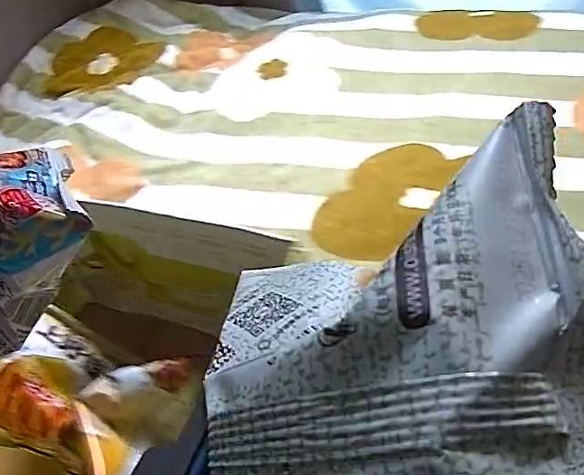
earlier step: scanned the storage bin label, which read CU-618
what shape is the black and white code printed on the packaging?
it's a square, seen at a slant.
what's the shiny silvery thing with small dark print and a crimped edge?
it's a sealed food or snack packet.
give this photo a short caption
snack packets on a flowery striped cloth
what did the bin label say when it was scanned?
CU-618
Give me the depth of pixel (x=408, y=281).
Maybe 8.1 cm.
